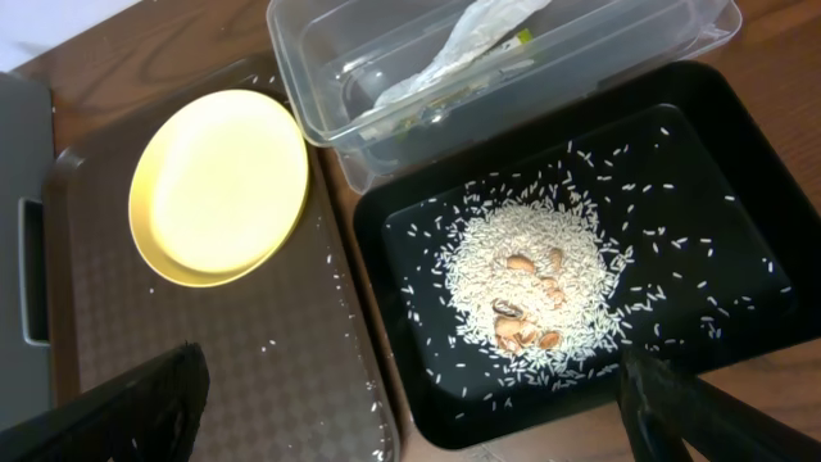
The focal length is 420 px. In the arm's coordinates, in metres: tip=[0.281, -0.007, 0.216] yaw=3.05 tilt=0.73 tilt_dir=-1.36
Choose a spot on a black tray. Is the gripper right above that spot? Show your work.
Black tray: pixel (719, 168)
Spot straight below the gripper: (484, 354)
Offset right in the picture ≈ 0.168 m
Offset up in the picture ≈ 0.128 m
Picture right, in the arm's axes = (cos(yaw), sin(yaw)) = (cos(3.05), sin(3.05)) = (-0.996, 0.091)
Picture up, in the arm's axes = (-sin(yaw), cos(yaw)) = (-0.091, -0.996)
Move = offset right × picture right + offset up × picture up = 0.168 × (-0.996, 0.091) + 0.128 × (-0.091, -0.996) = (-0.179, -0.112) m
Goal = tip + move = (0.281, -0.007) + (-0.179, -0.112) = (0.102, -0.119) m
Distance to move = √((-0.179)² + (-0.112)²) = 0.211 m
Lined up (within 0.02 m)? 0.211 ≥ 0.02, so no
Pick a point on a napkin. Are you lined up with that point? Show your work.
Napkin: pixel (462, 53)
Spot straight below the gripper: (484, 354)
Offset right in the picture ≈ -0.005 m
Offset up in the picture ≈ 0.222 m
Picture right, in the arm's axes = (cos(yaw), sin(yaw)) = (cos(3.05), sin(3.05)) = (-0.996, 0.091)
Picture up, in the arm's axes = (-sin(yaw), cos(yaw)) = (-0.091, -0.996)
Move = offset right × picture right + offset up × picture up = -0.005 × (-0.996, 0.091) + 0.222 × (-0.091, -0.996) = (-0.015, -0.222) m
Goal = tip + move = (0.281, -0.007) + (-0.015, -0.222) = (0.266, -0.229) m
Distance to move = √((-0.015)² + (-0.222)²) = 0.223 m
Lined up (within 0.02 m)? 0.223 ≥ 0.02, so no
